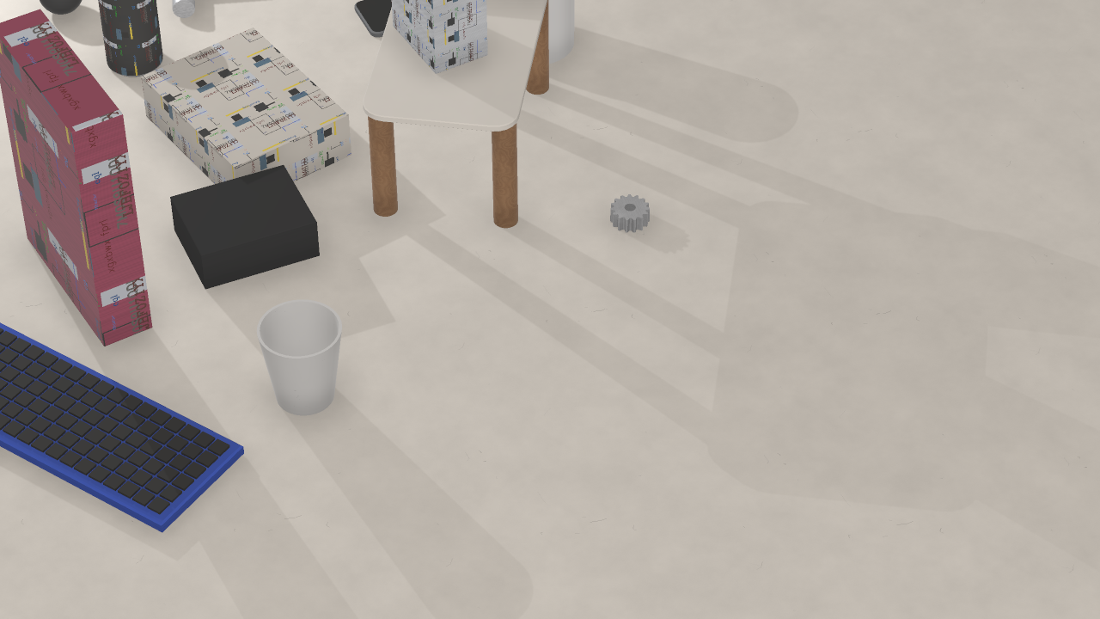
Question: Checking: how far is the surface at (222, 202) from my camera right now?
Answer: Its depth is about 3.07 m.

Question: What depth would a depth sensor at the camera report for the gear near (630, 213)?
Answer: About 3.11 m from the camera.

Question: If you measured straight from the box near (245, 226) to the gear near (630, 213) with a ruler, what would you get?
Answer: Around 0.42 m.

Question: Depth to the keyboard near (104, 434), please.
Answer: Estimated at 2.87 m.

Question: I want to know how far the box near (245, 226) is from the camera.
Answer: It's 3.04 m away.

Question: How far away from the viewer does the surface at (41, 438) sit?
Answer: It's about 2.86 m away.

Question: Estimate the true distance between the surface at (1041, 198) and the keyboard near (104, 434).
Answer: Roughly 1.07 m in a straight line.

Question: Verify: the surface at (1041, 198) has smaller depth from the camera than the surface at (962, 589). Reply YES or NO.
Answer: NO

